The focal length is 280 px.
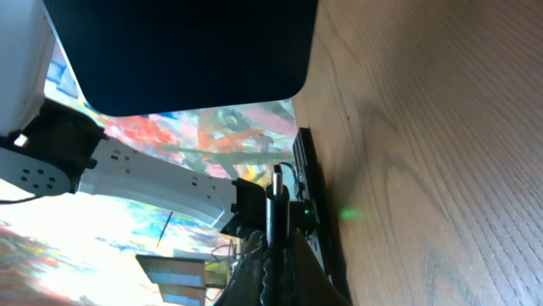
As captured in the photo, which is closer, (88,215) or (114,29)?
(114,29)

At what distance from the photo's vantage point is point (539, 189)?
16.2cm

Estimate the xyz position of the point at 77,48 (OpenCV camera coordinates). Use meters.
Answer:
(-0.051, -0.028, 0.073)

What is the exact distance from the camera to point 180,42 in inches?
3.15

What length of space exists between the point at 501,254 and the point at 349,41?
1.125ft

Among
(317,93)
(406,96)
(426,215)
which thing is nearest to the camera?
(426,215)

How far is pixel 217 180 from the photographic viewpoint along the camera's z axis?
418mm

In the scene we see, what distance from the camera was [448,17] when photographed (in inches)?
9.36

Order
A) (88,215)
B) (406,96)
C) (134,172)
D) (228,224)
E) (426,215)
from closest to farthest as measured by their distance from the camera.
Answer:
(426,215) < (406,96) < (134,172) < (228,224) < (88,215)

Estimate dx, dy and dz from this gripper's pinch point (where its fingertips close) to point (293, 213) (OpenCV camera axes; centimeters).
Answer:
(3.9, 6.4, 34.6)

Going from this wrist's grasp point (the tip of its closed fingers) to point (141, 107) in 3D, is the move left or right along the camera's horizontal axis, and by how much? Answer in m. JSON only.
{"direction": "left", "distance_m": 0.042}

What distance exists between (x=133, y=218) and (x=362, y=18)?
160.1cm

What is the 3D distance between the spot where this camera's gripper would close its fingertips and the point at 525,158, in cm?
17.9

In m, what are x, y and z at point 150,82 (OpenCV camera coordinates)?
(-0.037, -0.022, 0.085)

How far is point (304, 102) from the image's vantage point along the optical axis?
0.634 m

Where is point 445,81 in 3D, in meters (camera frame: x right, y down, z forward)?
(0.152, -0.061, 0.235)

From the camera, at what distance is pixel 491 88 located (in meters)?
0.195

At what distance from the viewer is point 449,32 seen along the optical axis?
0.236 m

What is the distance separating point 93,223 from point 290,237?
184.4 cm

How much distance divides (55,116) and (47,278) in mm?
2421

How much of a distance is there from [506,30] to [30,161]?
1.398ft

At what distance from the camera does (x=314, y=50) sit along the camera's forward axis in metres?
0.587

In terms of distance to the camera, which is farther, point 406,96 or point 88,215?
point 88,215

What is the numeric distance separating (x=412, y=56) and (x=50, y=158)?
396 mm

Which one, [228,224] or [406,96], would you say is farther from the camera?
[228,224]

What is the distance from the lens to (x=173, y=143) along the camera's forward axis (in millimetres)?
1139

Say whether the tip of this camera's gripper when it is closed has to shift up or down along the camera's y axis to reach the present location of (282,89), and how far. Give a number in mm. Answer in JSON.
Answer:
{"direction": "up", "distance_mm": 58}
